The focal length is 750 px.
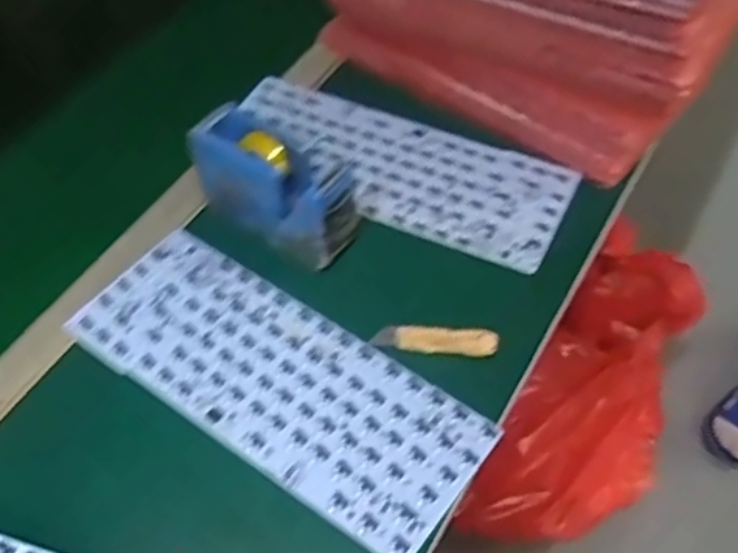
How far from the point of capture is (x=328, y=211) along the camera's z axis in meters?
0.55

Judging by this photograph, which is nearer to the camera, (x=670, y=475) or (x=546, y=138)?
(x=546, y=138)

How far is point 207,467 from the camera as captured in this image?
0.53 m

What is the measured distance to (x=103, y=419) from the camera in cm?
51.4

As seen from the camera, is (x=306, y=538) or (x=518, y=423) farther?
(x=518, y=423)

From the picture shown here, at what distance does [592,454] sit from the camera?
1.17 m

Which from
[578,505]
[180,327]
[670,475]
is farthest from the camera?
[670,475]

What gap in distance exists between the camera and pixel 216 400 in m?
0.52

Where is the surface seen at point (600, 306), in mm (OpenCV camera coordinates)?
(379, 53, 1252)

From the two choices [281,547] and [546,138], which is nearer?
[281,547]

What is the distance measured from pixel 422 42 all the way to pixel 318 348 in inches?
11.64

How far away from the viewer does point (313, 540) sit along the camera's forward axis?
0.53 m

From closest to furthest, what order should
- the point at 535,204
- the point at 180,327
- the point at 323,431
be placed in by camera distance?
1. the point at 323,431
2. the point at 180,327
3. the point at 535,204

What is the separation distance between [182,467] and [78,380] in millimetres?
98

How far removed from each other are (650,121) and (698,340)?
0.88m

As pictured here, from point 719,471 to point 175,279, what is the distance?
118.3cm

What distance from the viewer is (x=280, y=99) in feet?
2.35

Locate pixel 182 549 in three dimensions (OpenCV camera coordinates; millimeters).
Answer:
(-128, 189, 496)

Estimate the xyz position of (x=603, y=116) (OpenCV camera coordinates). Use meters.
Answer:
(0.187, -0.126, 0.627)

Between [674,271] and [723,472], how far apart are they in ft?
1.25

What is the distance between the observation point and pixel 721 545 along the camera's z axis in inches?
55.35

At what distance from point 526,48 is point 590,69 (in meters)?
0.05

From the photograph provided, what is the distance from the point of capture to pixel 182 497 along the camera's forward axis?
1.691ft
